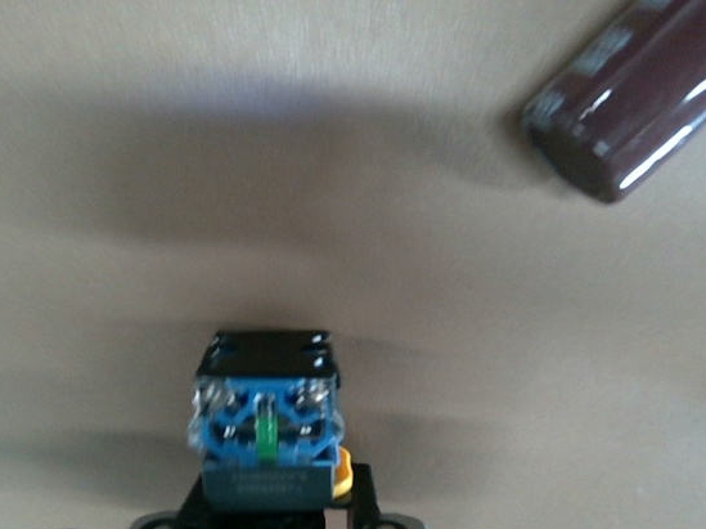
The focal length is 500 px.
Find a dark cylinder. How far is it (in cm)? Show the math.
Pixel: (635, 95)
Opposite edges: (598, 38), (690, 135)
Size in the image = √((690 − 598)² + (135 − 38)²) = 134 px
Actual size ≈ 2.8 cm
Distance from the camera = focal length × actual size ÷ size in the image = 500 × 2.8 ÷ 134 = 10.4 cm
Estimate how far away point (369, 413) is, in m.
0.152
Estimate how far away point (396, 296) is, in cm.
13.8
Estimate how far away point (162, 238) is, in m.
0.129
